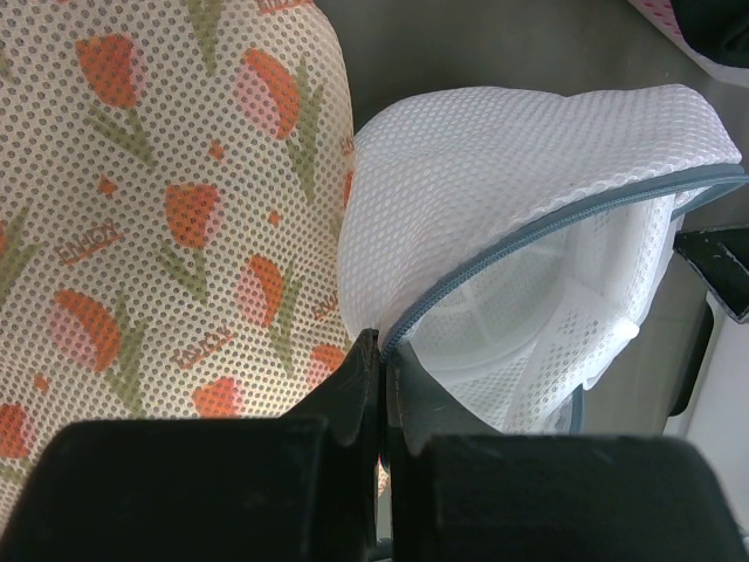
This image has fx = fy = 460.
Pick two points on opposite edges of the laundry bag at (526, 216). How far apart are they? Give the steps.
Physical size ≈ 13.0 cm
Edges: (381, 113), (648, 303)
Apparent size = sqrt((648 - 381)^2 + (303 - 113)^2) = 328 px
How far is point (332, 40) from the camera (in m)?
0.169
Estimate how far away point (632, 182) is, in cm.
12.5
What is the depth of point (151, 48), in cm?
14.5
